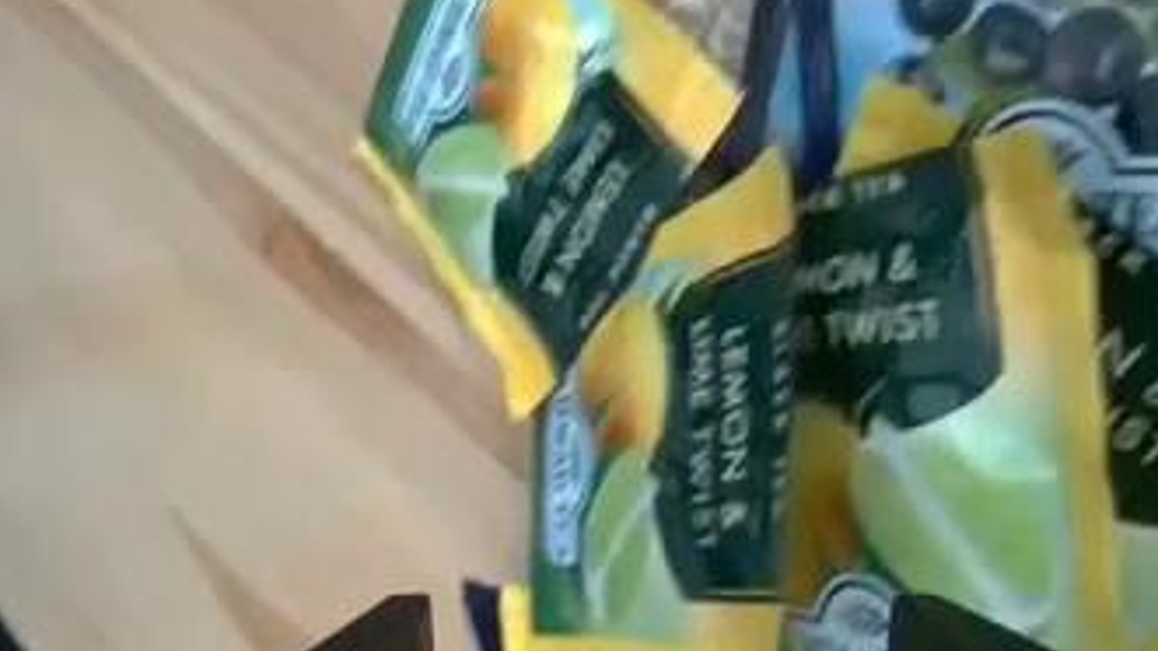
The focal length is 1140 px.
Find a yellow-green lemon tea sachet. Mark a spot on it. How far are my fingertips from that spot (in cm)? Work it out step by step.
Where the fingertips would meet: at (681, 637), depth ≈ 10.9 cm
Yellow-green lemon tea sachet: at (953, 505), depth ≈ 12.8 cm
Ahead = object depth - fingertip depth = 12.8 - 10.9 = 1.9 cm
Right of the fingertips ≈ 3.2 cm
Down from the fingertips ≈ -1.2 cm
Total distance = sqrt(ahead^2 + right^2 + down^2) = sqrt(1.9^2 + 3.2^2 + (-1.2)^2) = 3.9 cm
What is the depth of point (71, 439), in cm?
34.0
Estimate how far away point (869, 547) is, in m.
0.136
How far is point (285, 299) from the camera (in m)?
0.255
